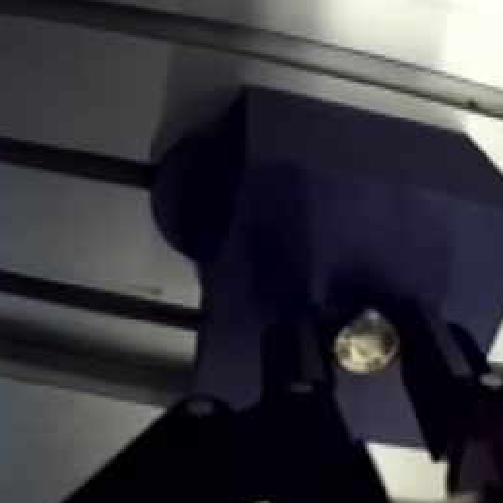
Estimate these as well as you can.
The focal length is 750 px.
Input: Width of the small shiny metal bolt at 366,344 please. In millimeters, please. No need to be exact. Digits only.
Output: 15
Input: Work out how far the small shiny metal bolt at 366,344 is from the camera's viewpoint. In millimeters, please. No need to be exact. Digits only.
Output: 177
